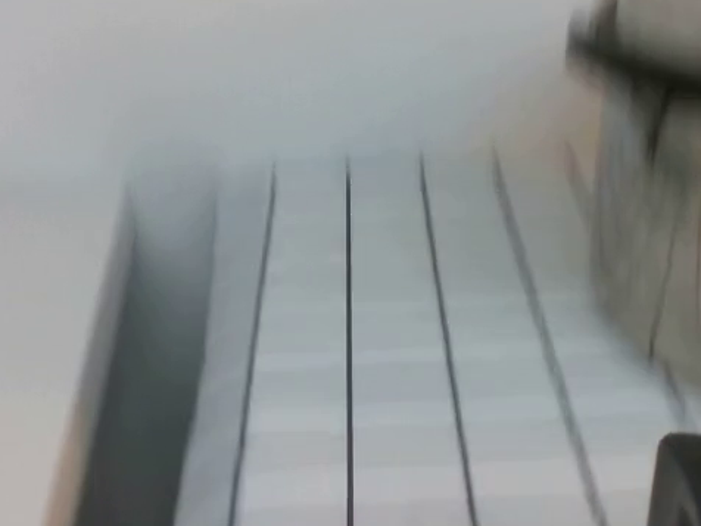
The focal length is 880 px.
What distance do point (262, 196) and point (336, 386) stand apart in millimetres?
181

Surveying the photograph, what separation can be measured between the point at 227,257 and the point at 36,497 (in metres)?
0.18

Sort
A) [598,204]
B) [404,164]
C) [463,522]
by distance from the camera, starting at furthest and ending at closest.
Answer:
[404,164]
[598,204]
[463,522]

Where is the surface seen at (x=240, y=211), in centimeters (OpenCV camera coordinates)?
(-6.7, -3.1, 53.7)

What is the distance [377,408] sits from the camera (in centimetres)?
38.7

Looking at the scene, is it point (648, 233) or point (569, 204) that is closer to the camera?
point (648, 233)

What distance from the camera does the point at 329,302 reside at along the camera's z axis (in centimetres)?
45.2

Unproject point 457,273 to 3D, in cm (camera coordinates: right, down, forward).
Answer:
(5.7, 0.5, 46.7)

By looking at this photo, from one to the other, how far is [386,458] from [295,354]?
0.08 metres

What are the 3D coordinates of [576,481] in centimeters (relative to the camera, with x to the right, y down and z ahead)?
(8.9, 8.6, 34.7)

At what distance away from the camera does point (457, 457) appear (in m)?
0.36

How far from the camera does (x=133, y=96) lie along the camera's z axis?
1.807 ft

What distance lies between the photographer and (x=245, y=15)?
1.716 feet

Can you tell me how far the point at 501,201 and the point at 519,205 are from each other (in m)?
0.01

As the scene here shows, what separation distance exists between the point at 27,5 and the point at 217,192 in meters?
0.16

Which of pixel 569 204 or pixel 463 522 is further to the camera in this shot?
pixel 569 204

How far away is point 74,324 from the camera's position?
0.45 meters

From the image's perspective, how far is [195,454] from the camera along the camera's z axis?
385mm

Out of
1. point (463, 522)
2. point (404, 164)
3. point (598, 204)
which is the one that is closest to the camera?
point (463, 522)

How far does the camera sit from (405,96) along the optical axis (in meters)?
0.55

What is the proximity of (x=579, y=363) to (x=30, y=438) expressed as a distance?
24.6cm

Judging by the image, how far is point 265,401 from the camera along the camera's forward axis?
1.297ft

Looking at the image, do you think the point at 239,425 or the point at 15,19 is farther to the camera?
the point at 15,19
